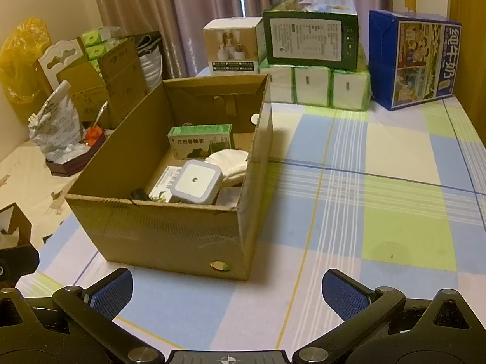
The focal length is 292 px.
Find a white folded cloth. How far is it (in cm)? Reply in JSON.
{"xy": [229, 165], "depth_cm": 44.9}
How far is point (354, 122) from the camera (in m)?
0.572
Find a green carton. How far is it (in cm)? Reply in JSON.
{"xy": [200, 141], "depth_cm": 51.6}
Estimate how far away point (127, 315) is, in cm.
33.6
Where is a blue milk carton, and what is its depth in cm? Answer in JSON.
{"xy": [416, 58], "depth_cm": 50.2}
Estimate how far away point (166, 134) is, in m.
0.575
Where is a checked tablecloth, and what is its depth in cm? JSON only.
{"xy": [364, 213], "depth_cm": 40.3}
